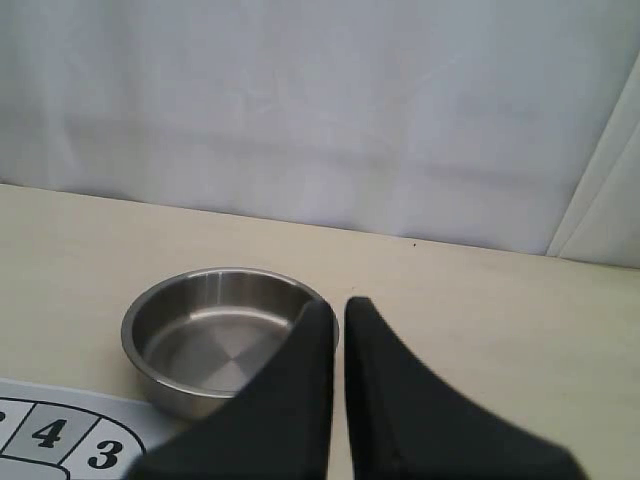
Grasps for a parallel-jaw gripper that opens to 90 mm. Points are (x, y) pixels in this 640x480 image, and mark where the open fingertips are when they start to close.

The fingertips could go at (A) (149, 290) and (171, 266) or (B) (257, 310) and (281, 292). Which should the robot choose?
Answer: B

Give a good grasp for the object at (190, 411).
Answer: [[116, 318], [176, 343]]

